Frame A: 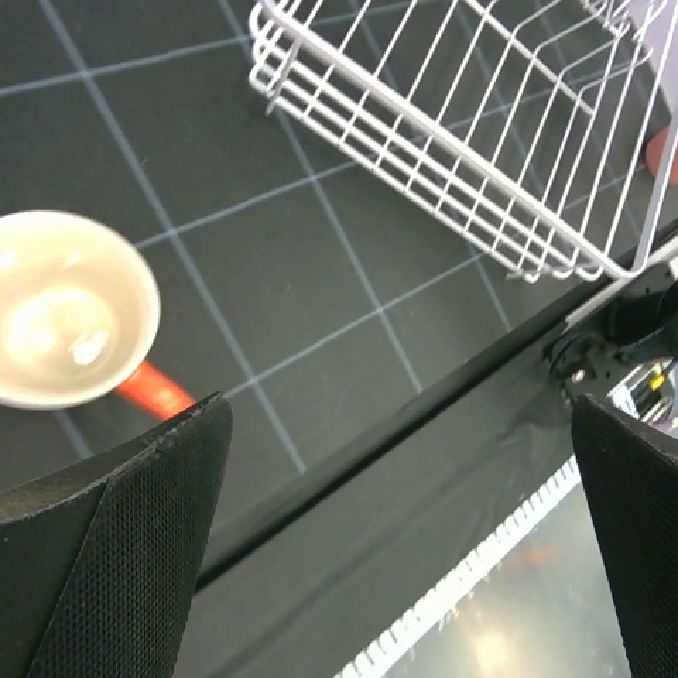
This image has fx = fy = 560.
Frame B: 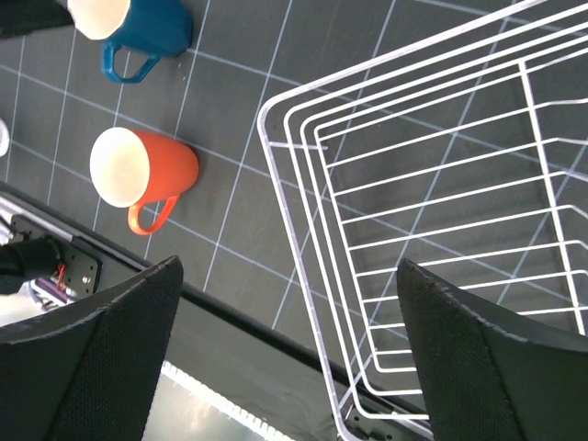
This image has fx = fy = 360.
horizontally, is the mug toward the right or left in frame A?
left
